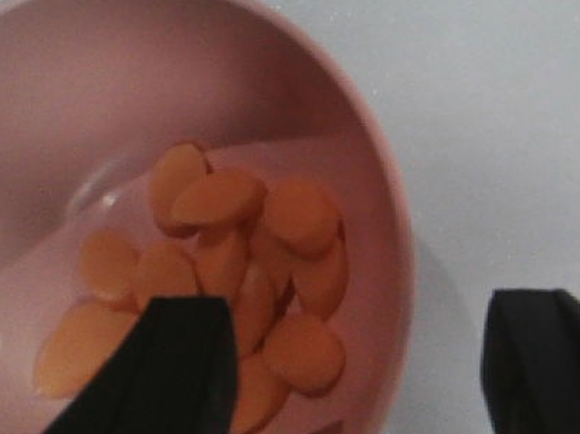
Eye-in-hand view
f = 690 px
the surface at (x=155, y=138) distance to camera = 8.1 in
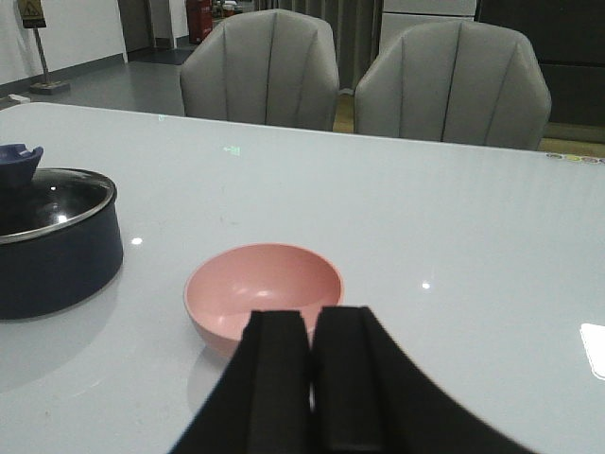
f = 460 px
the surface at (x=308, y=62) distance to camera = 49.7 in
